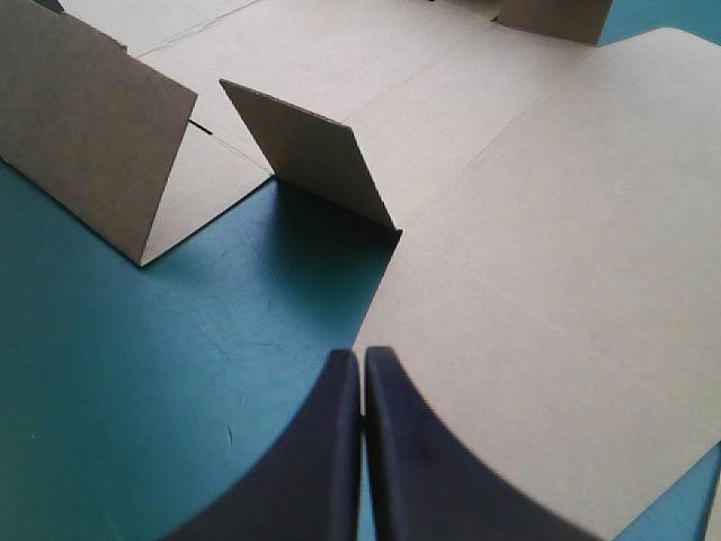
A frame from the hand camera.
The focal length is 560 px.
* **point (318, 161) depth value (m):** 0.318
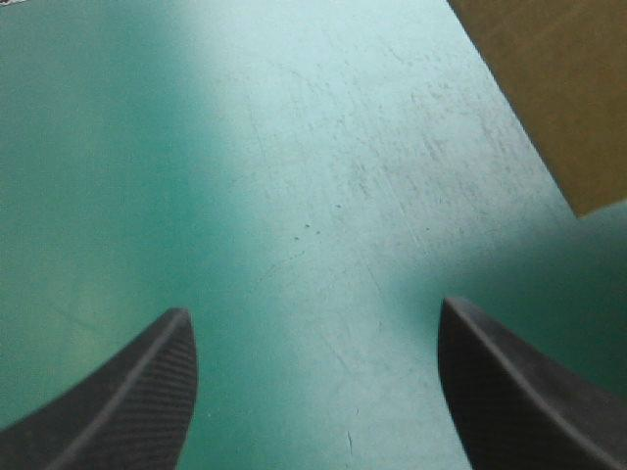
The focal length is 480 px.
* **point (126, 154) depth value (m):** 0.433
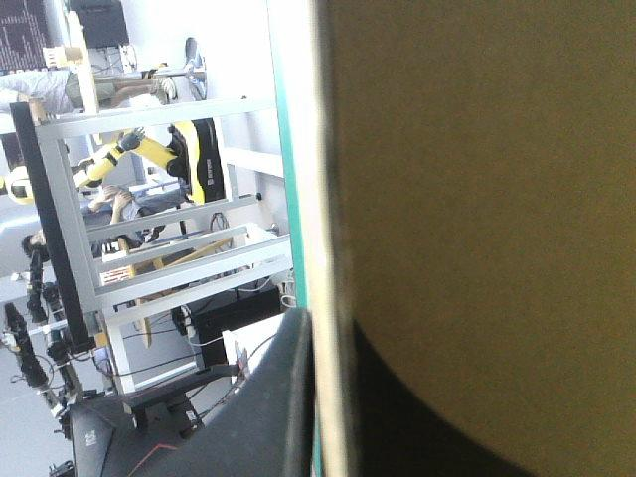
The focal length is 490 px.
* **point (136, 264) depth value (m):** 2.825
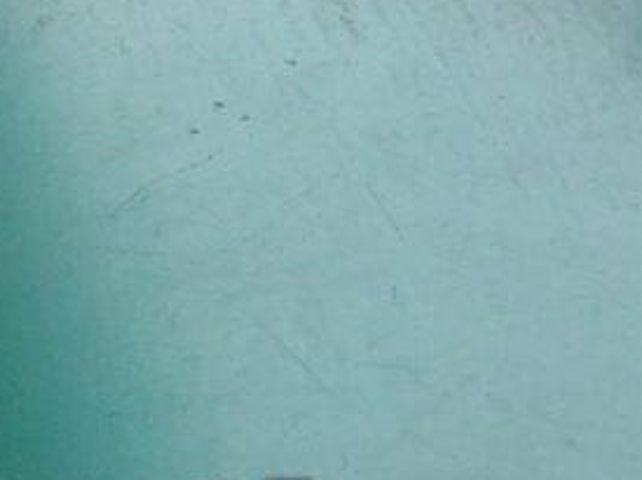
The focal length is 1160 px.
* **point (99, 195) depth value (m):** 0.353
